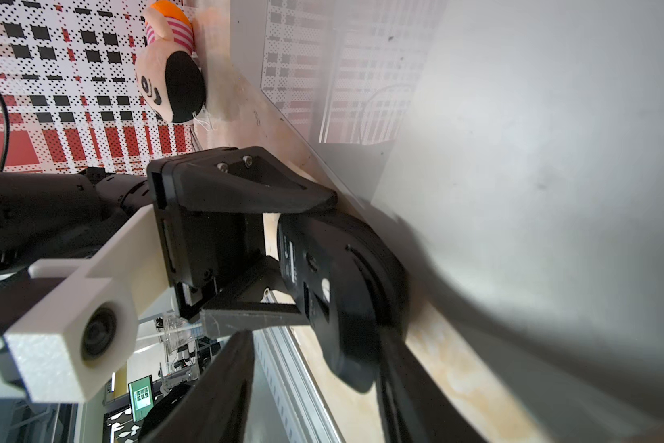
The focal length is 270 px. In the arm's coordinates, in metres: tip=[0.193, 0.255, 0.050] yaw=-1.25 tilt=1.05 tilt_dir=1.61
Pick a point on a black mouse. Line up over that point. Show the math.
Black mouse: pixel (339, 285)
Spot straight below the gripper: (345, 336)
Error right in the picture: about -0.006 m
Error up in the picture: about 0.016 m
Picture right, in the arm's axes = (cos(yaw), sin(yaw)) = (cos(-1.25), sin(-1.25)) = (0.315, -0.949)
Picture up, in the arm's axes = (-sin(yaw), cos(yaw)) = (0.949, 0.315)
Move = error right * picture right + error up * picture up = -0.006 * (0.315, -0.949) + 0.016 * (0.949, 0.315) = (0.013, 0.011) m
Target = tip + move = (0.193, 0.255) + (0.013, 0.011) = (0.206, 0.266) m
Distance to move = sqrt(0.013^2 + 0.011^2) = 0.017 m
Lined up before the move (within 0.02 m)? 0.017 < 0.02, so yes
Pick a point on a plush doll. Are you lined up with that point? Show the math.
Plush doll: pixel (172, 80)
Spot straight below the gripper: (345, 336)
Error right in the picture: about -0.400 m
Error up in the picture: about 0.139 m
Picture right, in the arm's axes = (cos(yaw), sin(yaw)) = (cos(-1.25), sin(-1.25)) = (0.315, -0.949)
Picture up, in the arm's axes = (-sin(yaw), cos(yaw)) = (0.949, 0.315)
Move = error right * picture right + error up * picture up = -0.400 * (0.315, -0.949) + 0.139 * (0.949, 0.315) = (0.006, 0.423) m
Target = tip + move = (0.193, 0.255) + (0.006, 0.423) = (0.199, 0.678) m
Distance to move = sqrt(0.006^2 + 0.423^2) = 0.423 m
Lined up (within 0.02 m)? 0.423 >= 0.02, so no
